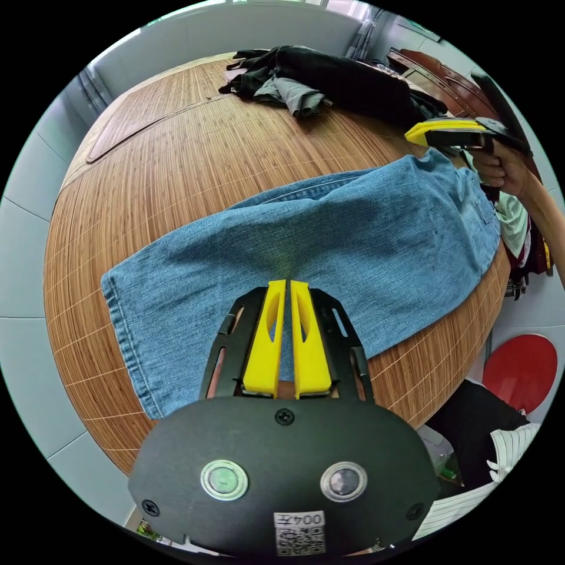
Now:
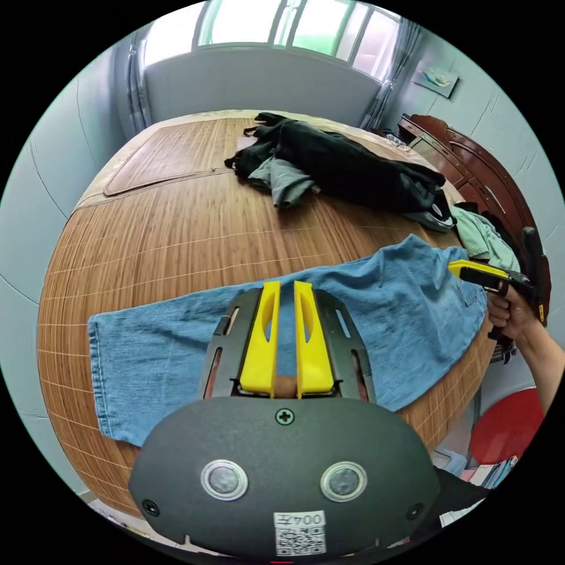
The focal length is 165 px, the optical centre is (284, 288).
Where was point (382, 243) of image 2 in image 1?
[404, 153]
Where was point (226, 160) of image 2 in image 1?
[220, 89]
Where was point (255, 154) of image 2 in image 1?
[254, 77]
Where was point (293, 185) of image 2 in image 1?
[308, 94]
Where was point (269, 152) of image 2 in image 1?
[268, 74]
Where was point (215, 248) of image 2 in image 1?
[239, 157]
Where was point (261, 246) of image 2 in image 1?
[290, 150]
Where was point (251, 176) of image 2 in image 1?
[256, 93]
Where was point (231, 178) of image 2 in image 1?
[233, 99]
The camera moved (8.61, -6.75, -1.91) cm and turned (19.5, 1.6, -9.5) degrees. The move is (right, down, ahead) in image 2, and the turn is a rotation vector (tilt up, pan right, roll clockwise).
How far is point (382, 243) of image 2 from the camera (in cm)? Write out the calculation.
In image 1: (404, 153)
Lens distortion: too large to triangulate
Depth by eye ≈ 40.7 cm
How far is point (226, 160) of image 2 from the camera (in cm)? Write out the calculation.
In image 1: (220, 89)
Lens distortion: too large to triangulate
Depth by eye ≈ 41.5 cm
